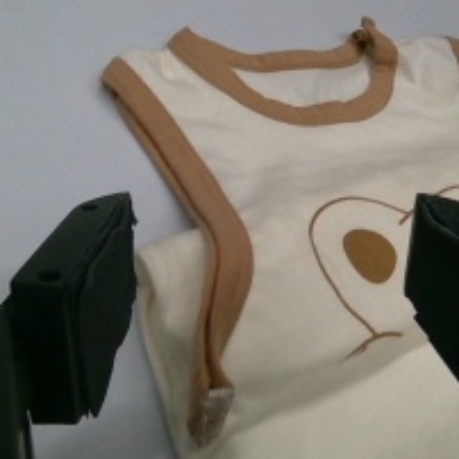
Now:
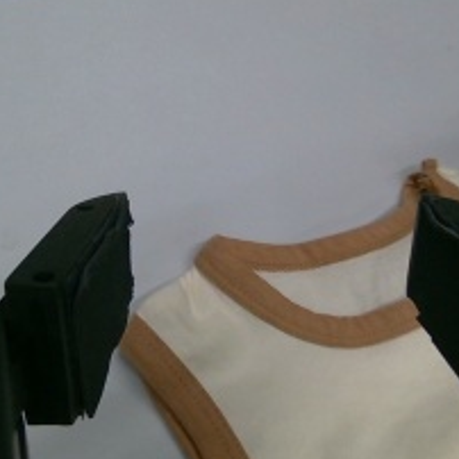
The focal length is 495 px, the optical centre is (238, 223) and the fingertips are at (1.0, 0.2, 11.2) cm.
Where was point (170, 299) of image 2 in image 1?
[148, 56]
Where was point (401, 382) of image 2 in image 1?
[330, 151]
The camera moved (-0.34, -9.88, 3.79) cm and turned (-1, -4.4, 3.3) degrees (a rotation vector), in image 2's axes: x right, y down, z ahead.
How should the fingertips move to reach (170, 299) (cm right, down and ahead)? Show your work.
In image 1: (148, 56)
Lens distortion: small
Without the rotation = (148, 56) rotated by (1, 4.4, -3.3) degrees = (177, 53)
Parallax in y = 53 - 299 = -246 px
Pixels from centre = 53 - 223 = -170 px
Depth = (focal length * move down - pixels from centre * move ahead) / parallax = (495 * (-9.88) - (-170) * 3.79) / (-246) = (-4890.6 - (-644.3)) / (-246) = -4246.3 / (-246) = 17.3 cm
Right of the camera = (x - centre x) * depth / focal length = (170 - 238) * 17.3 / 495 = -2.4 cm
Down from the camera = (y - centre y) * depth / focal length = (299 - 223) * 17.3 / 495 = 2.7 cm
Offset = (right, down, depth) - fingertips = (-2.4, 2.7, 17.3) - (1.0, 0.2, 11.2) = (-3.4, 2.5, 6.1) cm
Between the fingers? no
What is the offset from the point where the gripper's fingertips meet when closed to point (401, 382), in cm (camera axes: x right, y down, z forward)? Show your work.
In image 1: (330, 151)
Lens distortion: small
Without the rotation = (330, 151) rotated by (1, 4.4, -3.3) degrees = (366, 134)
Parallax in y = 134 - 382 = -248 px
Pixels from centre = 134 - 223 = -89 px
Depth = (focal length * move down - pixels from centre * move ahead) / parallax = (495 * (-9.88) - (-89) * 3.79) / (-248) = (-4890.6 - (-337.31)) / (-248) = -4553.29 / (-248) = 18.4 cm
Right of the camera = (x - centre x) * depth / focal length = (401 - 238) * 18.4 / 495 = 6.1 cm
Down from the camera = (y - centre y) * depth / focal length = (382 - 223) * 18.4 / 495 = 5.9 cm
Offset = (right, down, depth) - fingertips = (6.1, 5.9, 18.4) - (1.0, 0.2, 11.2) = (5.1, 5.7, 7.2) cm
Between the fingers? no
